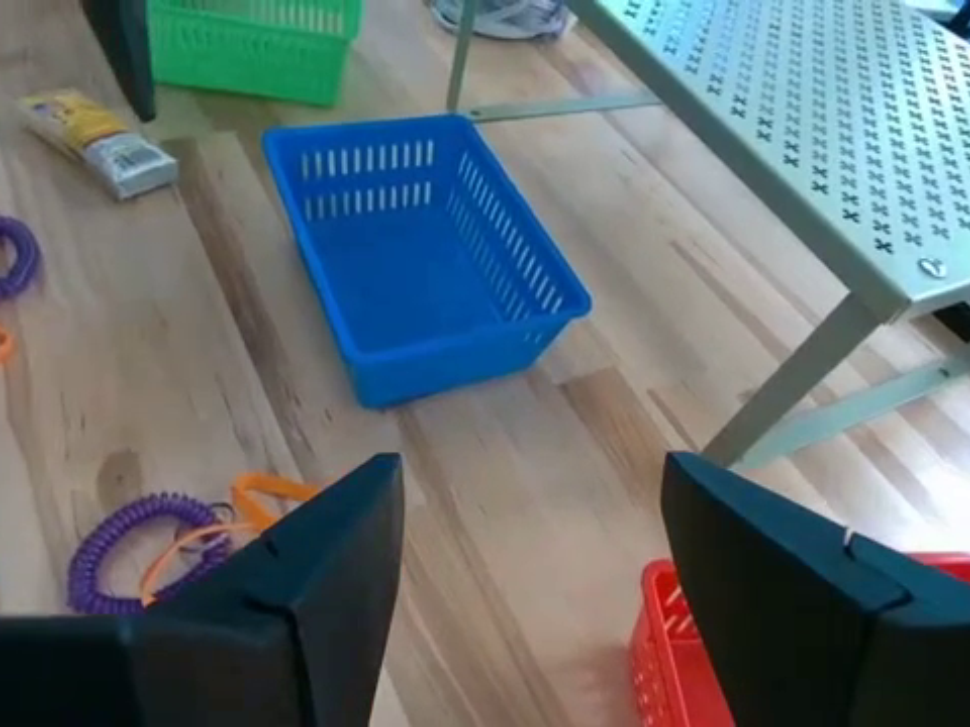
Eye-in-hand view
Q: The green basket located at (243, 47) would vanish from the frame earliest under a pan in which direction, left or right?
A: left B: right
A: B
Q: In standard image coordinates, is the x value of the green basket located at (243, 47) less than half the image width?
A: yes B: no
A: A
